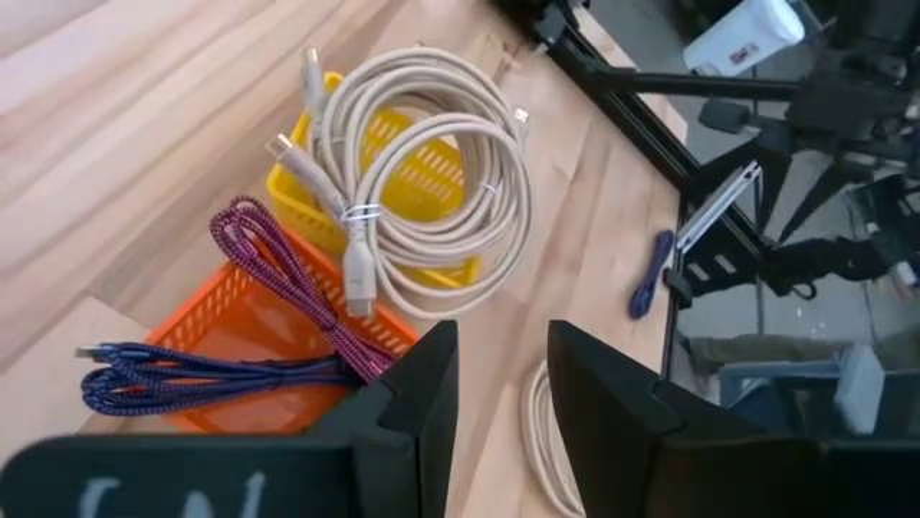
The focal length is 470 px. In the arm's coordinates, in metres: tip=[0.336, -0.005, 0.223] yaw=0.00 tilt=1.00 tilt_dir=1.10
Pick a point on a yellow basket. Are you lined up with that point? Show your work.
Yellow basket: pixel (423, 192)
Spot straight below the gripper: (259, 447)
Offset right in the picture ≈ 0.089 m
Offset up in the picture ≈ 0.212 m
Picture right, in the arm's axes = (cos(yaw), sin(yaw)) = (cos(0.00), sin(0.00)) = (1.000, 0.000)
Picture up, in the arm's axes = (-sin(yaw), cos(yaw)) = (0.000, 1.000)
Move = offset right × picture right + offset up × picture up = 0.089 × (1.000, 0.000) + 0.212 × (0.000, 1.000) = (0.089, 0.212) m
New position = tip + move = (0.336, -0.005) + (0.089, 0.212) = (0.425, 0.207) m
Length of the move = √(0.089² + 0.212²) = 0.230 m
Lined up (within 0.02 m)? 0.230 ≥ 0.02, so no
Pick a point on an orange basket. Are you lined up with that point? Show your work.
Orange basket: pixel (237, 324)
Spot straight below the gripper: (259, 447)
Offset right in the picture ≈ -0.028 m
Offset up in the picture ≈ 0.070 m
Picture right, in the arm's axes = (cos(yaw), sin(yaw)) = (cos(0.00), sin(0.00)) = (1.000, 0.000)
Picture up, in the arm's axes = (-sin(yaw), cos(yaw)) = (0.000, 1.000)
Move = offset right × picture right + offset up × picture up = -0.028 × (1.000, 0.000) + 0.070 × (0.000, 1.000) = (-0.028, 0.070) m
New position = tip + move = (0.336, -0.005) + (-0.028, 0.070) = (0.308, 0.065) m
Length of the move = √((-0.028)² + 0.070²) = 0.075 m
Lined up (within 0.02 m)? 0.075 ≥ 0.02, so no
